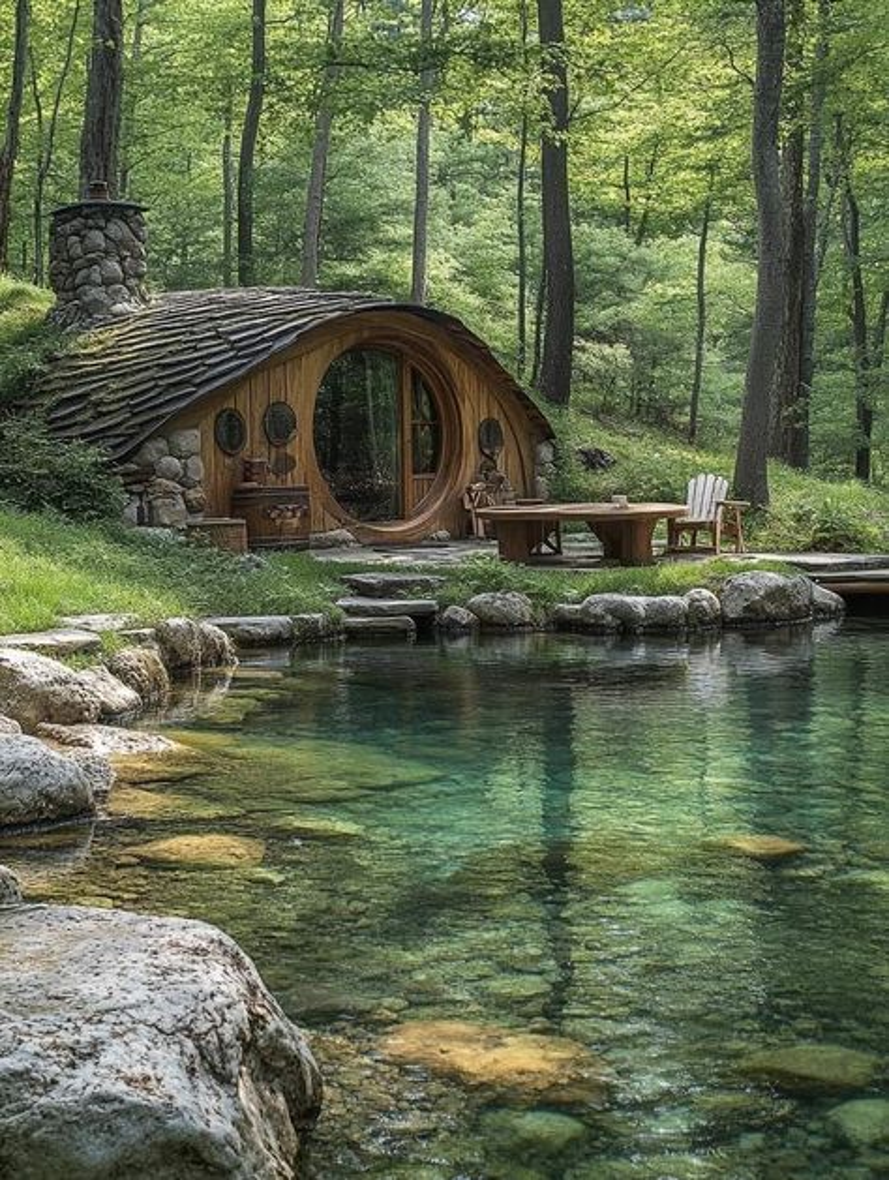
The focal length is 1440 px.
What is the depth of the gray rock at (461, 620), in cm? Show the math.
Edges: (438, 620), (478, 620)
True size ≈ 34.0 cm
Size in pixels = 478 - 438 = 40 px
Depth = focal length × true size / size in pixels = 1440 × 34.0 / 40 = 1224.0 cm
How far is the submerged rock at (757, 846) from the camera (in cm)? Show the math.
Edges: (721, 846), (803, 846)
True size ≈ 33.7 cm
Size in pixels = 803 - 721 = 82 px
Depth = focal length × true size / size in pixels = 1440 × 33.7 / 82 = 591.8 cm
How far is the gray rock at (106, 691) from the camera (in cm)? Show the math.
Edges: (96, 665), (125, 715)
True size ≈ 33.8 cm
Size in pixels = √((125 - 96)² + (715 - 665)²) = 58 px
Depth = focal length × true size / size in pixels = 1440 × 33.8 / 58 = 839.2 cm
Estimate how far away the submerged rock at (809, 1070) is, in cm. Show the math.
Edges: (738, 1064), (880, 1067)
True size ≈ 37.2 cm
Size in pixels = √((880 - 738)² + (1067 - 1064)²) = 142 px
Depth = focal length × true size / size in pixels = 1440 × 37.2 / 142 = 377.2 cm
